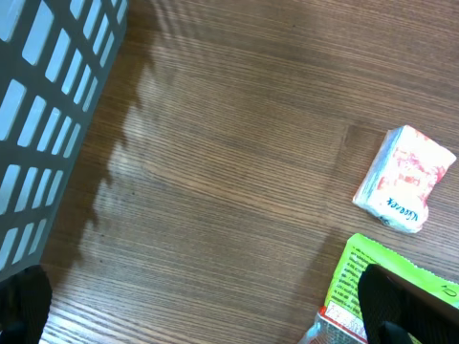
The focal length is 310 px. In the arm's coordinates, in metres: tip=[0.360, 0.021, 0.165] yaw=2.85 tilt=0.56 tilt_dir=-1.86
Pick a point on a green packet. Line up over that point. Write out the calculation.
Green packet: at (363, 253)
Going straight down, the gripper lands at: (204, 232)
Error right in the picture: about 0.129 m
Error up in the picture: about -0.015 m
Picture right, in the arm's axes = (cos(yaw), sin(yaw)) = (cos(2.85), sin(2.85)) = (-0.958, 0.287)
Picture up, in the arm's axes = (-sin(yaw), cos(yaw)) = (-0.287, -0.958)
Move = error right * picture right + error up * picture up = 0.129 * (-0.958, 0.287) + (-0.015) * (-0.287, -0.958) = (-0.119, 0.051) m
Target = tip + move = (0.360, 0.021) + (-0.119, 0.051) = (0.241, 0.072) m
Length of the move = sqrt((-0.119)^2 + 0.051^2) = 0.129 m
Already lined up (within 0.02 m)? 0.129 >= 0.02, so no
